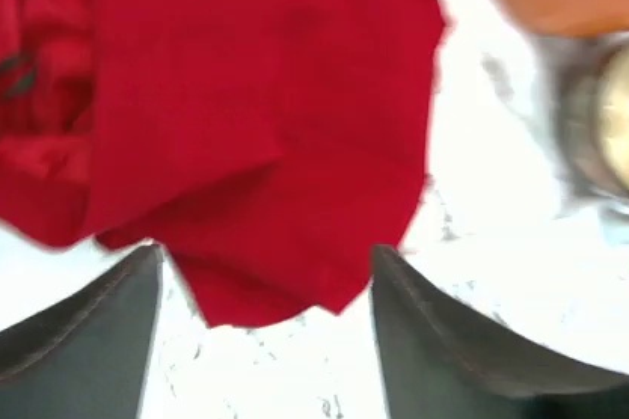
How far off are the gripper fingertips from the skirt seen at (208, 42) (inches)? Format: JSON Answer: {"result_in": 7.5}
